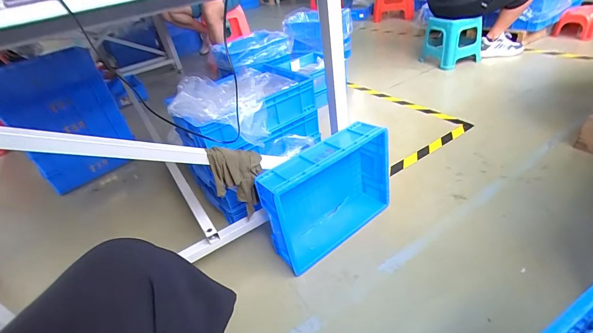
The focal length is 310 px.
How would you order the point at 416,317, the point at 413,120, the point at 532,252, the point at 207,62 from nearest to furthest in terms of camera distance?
the point at 416,317 → the point at 532,252 → the point at 413,120 → the point at 207,62

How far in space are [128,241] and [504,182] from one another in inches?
45.00

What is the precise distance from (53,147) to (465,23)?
192.6cm

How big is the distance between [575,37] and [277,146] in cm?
218.7

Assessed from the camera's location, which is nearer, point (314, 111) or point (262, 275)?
point (262, 275)

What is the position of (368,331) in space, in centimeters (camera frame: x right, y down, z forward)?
(17.2, 39.2, 74.5)

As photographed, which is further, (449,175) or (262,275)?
(449,175)

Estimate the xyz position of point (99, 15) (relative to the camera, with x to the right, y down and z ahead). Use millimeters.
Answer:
(-372, -286, 594)

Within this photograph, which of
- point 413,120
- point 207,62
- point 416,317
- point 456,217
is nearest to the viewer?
point 416,317

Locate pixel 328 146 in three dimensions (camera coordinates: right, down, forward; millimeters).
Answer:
(89, -56, 882)

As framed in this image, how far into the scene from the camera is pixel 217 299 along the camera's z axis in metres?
0.517

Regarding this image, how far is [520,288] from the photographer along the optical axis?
30.06 inches

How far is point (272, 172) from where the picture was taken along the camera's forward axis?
80.7 cm

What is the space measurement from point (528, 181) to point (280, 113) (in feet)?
2.842

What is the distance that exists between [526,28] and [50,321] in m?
2.421

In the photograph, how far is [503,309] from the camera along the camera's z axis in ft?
2.400

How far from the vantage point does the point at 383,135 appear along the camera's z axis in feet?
2.918

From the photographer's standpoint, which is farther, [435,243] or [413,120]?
[413,120]

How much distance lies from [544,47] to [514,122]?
1088 millimetres

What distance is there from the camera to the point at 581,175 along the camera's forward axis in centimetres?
103.6

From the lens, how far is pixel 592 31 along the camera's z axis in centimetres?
189.4

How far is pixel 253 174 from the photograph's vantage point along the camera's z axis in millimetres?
815

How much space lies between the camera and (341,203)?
1046 mm
